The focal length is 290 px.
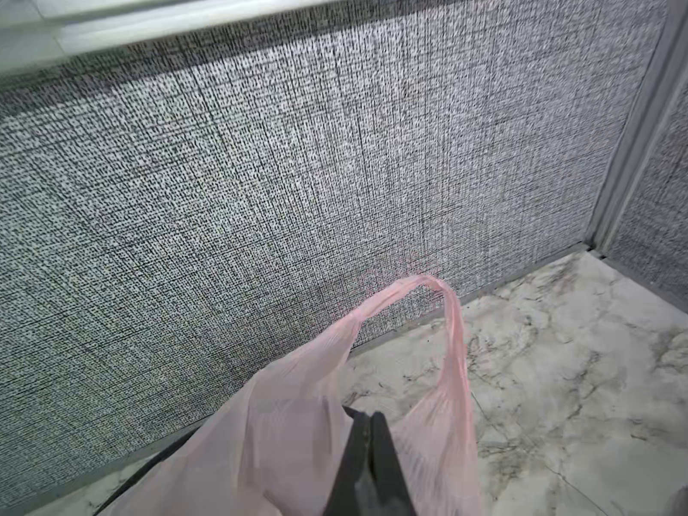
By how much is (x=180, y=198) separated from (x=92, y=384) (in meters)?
0.288

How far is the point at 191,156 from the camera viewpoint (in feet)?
1.018

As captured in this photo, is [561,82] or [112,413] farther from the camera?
[112,413]

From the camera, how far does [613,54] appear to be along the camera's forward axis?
14.91 inches

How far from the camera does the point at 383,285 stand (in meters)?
0.496

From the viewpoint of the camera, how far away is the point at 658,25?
37.2 cm

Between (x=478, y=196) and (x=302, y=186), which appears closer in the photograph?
(x=302, y=186)

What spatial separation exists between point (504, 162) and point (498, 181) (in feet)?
0.090

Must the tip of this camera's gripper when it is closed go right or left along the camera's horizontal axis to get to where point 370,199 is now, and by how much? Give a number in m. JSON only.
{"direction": "right", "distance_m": 0.033}

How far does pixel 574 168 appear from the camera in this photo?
472 millimetres

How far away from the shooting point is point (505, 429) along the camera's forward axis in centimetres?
36.8

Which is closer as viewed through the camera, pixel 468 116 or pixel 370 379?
pixel 468 116

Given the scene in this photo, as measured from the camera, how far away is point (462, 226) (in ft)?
1.557

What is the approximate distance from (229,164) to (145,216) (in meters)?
0.105

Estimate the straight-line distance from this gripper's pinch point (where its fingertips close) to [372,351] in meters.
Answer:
0.410

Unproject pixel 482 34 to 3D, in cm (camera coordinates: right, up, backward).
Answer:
(15.9, 24.0, -32.4)

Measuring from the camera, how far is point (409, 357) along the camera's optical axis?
18.40 inches

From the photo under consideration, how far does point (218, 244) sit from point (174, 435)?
1.075 ft

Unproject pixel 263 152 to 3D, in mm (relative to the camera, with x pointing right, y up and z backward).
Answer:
(-87, 109, -328)

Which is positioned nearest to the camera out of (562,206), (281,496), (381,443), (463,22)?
(381,443)

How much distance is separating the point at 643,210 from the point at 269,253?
2.163 ft

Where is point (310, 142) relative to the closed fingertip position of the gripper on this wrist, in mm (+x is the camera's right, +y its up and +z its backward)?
(-44, 176, -242)

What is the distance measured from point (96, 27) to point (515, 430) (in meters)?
0.559

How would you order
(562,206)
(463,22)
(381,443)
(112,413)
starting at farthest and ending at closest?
(562,206), (112,413), (463,22), (381,443)

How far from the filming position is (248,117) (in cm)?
30.5

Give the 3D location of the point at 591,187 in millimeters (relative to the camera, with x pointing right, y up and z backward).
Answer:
(469, 126, -516)

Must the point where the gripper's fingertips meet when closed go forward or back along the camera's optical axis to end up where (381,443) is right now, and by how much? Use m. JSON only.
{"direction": "back", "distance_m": 0.019}
